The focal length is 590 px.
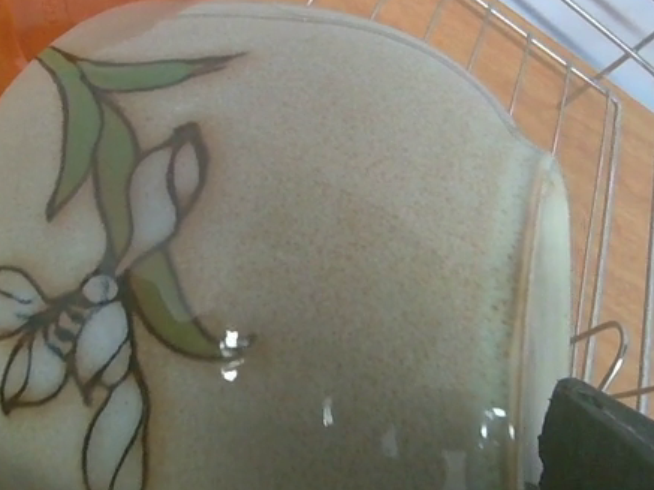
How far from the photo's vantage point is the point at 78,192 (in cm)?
6.8

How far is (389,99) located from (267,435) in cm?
4.3

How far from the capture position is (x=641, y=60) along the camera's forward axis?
0.375m

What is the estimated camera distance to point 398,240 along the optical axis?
0.226 ft

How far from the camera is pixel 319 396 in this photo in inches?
2.53

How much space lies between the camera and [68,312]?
0.213 ft

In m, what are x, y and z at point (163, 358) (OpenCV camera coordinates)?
(-0.018, 0.012, 0.064)

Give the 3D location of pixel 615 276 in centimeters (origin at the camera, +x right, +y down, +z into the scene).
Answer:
(16.1, 1.7, 34.7)

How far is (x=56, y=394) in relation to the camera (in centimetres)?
6.4

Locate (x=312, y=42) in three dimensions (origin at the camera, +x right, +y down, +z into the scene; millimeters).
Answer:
(-2, -28, 79)

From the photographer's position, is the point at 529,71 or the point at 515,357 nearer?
the point at 515,357

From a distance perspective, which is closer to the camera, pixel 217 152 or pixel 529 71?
pixel 217 152

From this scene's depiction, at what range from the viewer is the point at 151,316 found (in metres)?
0.064

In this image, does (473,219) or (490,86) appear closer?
(473,219)

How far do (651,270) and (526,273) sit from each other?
12.89 inches

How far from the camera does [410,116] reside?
7.6 cm

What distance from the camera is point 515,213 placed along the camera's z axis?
2.90 inches

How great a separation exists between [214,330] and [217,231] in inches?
0.44

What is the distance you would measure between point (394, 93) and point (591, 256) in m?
0.300

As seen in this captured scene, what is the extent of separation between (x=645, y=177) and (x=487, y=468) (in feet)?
1.257
